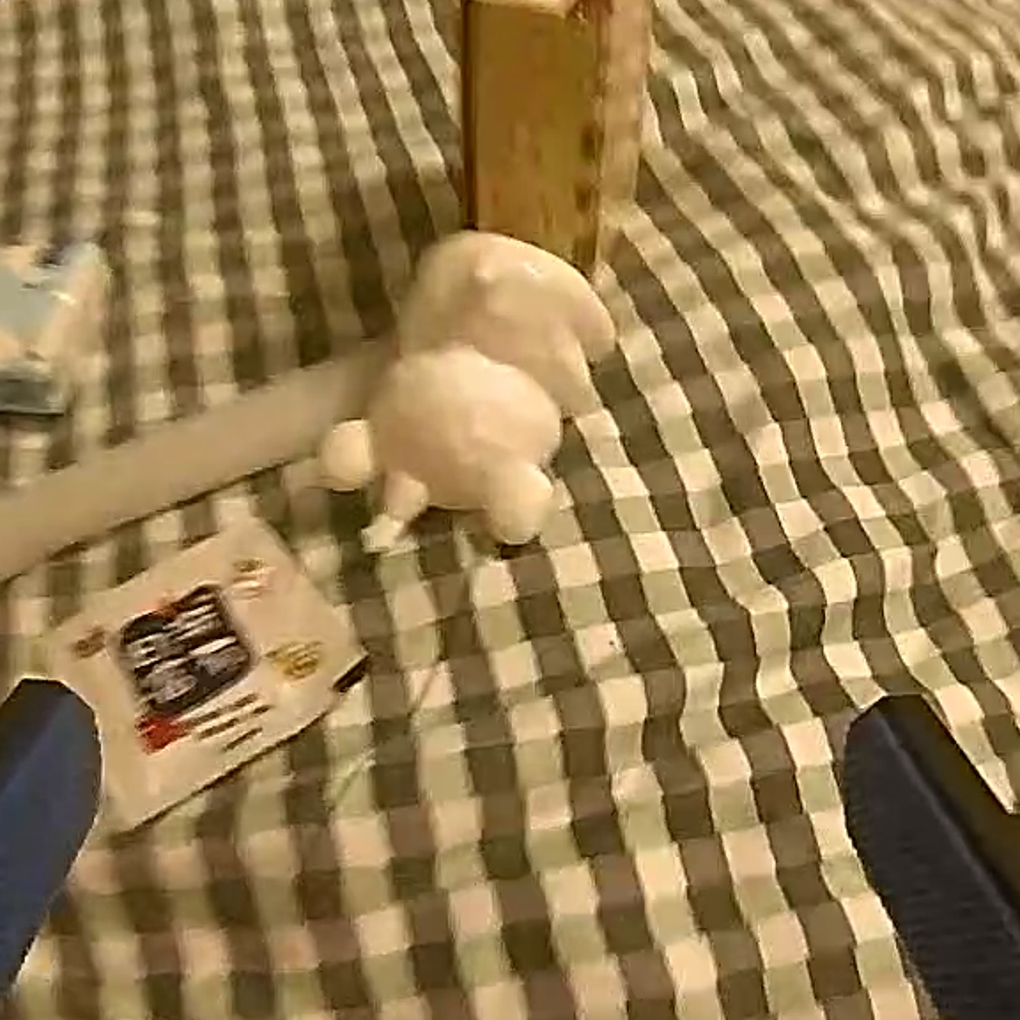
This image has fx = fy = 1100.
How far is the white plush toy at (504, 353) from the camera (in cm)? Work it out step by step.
Real size ~ 6.9 cm
Edges: (410, 525), (557, 258)
Apparent size = sqrt((557 - 410)**2 + (525 - 258)**2) = 305 px
Depth = focal length * real size / apparent size = 1100 * 6.9 / 305 = 24.9 cm
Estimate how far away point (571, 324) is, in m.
0.252
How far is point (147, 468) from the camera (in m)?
0.269
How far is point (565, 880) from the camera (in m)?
0.194
